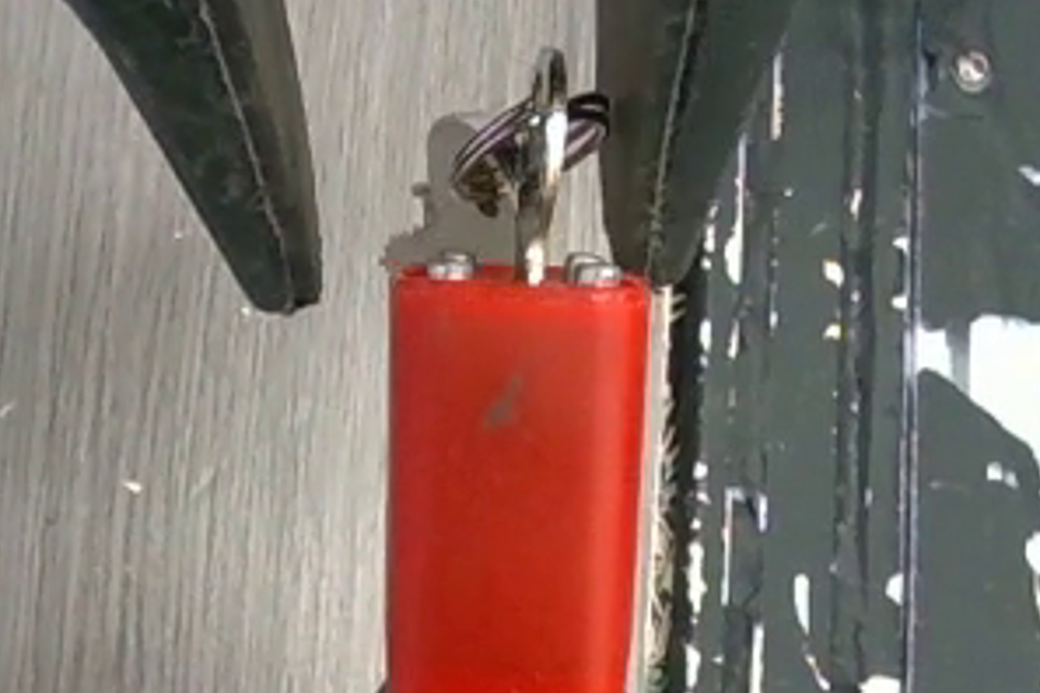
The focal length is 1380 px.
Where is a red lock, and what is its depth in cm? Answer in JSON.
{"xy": [516, 383], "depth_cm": 8.9}
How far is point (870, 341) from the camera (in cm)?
36.8
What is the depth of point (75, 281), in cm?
31.9
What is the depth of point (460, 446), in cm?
9.0
